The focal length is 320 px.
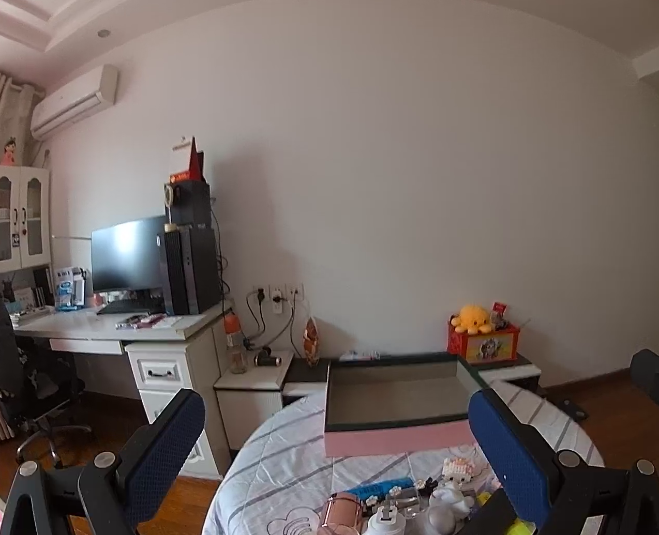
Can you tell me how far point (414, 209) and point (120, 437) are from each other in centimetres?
203.7

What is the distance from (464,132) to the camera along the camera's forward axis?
57.53 inches

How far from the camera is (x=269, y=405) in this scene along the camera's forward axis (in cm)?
121.7

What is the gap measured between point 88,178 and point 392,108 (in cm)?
188.0

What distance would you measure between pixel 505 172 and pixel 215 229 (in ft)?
5.066

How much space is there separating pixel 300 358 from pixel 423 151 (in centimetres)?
122.2

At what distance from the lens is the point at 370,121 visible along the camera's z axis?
1.480 meters

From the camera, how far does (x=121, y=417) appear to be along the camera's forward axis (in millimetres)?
1537

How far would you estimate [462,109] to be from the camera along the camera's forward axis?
1450mm

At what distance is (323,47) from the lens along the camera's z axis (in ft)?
4.769

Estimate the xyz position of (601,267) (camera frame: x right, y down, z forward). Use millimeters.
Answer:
(1717, -54, 1470)

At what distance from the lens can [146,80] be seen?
1508 mm

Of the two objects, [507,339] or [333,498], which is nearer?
[333,498]

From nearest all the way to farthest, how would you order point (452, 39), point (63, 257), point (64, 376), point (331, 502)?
point (331, 502)
point (64, 376)
point (452, 39)
point (63, 257)

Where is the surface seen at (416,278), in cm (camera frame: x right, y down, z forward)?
(42.6, 4.9, 153.2)

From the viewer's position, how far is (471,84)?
4.702 ft

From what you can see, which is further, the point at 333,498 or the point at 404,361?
the point at 404,361

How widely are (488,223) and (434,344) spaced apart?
694 mm

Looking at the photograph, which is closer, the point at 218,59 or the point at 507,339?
the point at 507,339

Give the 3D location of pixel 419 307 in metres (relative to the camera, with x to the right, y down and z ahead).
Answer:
(0.449, 0.195, 1.543)

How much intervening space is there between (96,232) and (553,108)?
9.013 ft

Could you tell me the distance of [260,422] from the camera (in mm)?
1235

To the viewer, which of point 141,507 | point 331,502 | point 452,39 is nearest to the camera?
point 141,507
